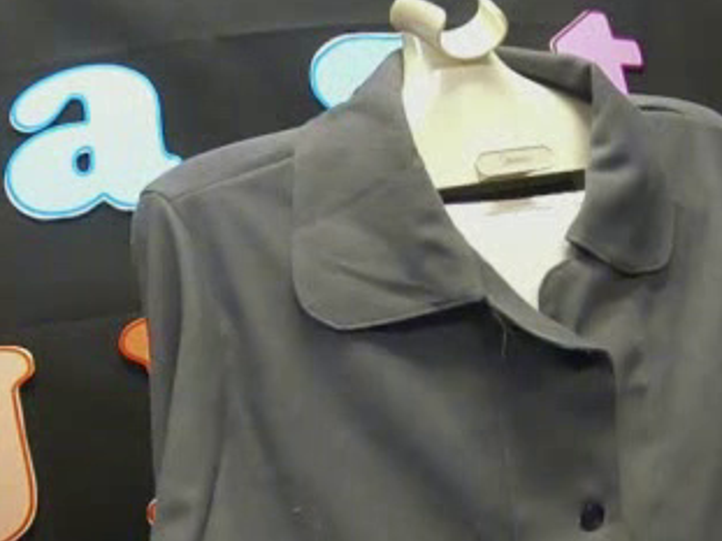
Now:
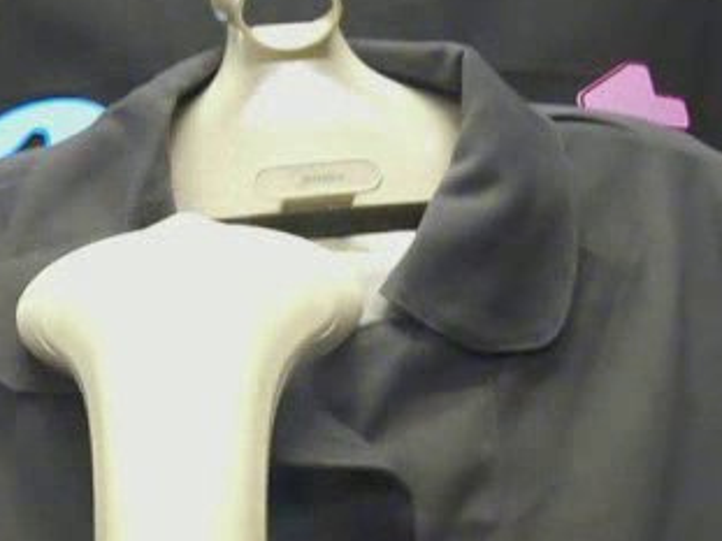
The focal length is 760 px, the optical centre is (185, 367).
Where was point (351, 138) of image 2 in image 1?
[530, 129]
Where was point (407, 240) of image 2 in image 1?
[576, 201]
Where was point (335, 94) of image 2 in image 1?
[502, 94]
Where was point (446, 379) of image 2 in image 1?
[611, 293]
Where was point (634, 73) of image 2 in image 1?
[595, 20]
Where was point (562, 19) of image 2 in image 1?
out of view
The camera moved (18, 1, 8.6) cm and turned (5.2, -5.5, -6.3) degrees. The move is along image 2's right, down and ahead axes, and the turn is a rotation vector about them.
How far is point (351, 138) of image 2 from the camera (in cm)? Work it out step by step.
In image 1: (530, 129)
Lens distortion: too large to triangulate
Depth ~ 30.5 cm
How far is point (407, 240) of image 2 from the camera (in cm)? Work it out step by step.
In image 1: (576, 201)
Lens distortion: too large to triangulate
Depth ~ 28.5 cm
